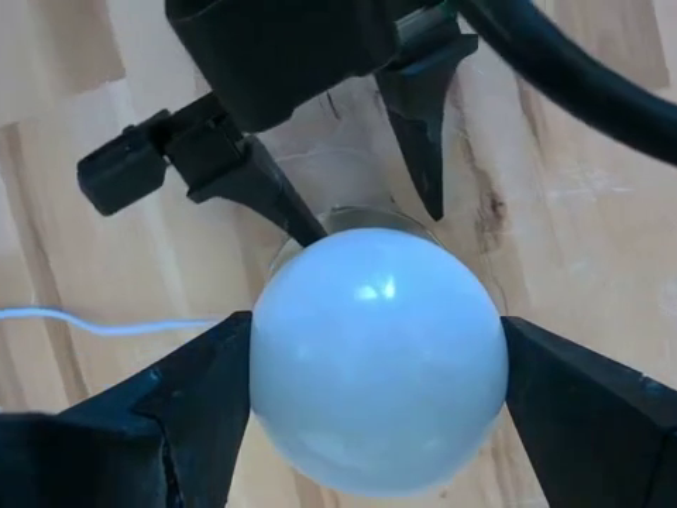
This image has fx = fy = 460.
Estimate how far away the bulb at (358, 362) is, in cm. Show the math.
True size ≈ 5.4 cm
Edge pixels: (250, 362), (507, 362)
Size in the image = 507 - 250 = 257 px
Distance from the camera = focal length * true size / size in the image = 460 * 5.4 / 257 = 9.7 cm
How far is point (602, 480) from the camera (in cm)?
6.9
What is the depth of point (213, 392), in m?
0.077
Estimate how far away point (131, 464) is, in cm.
5.4
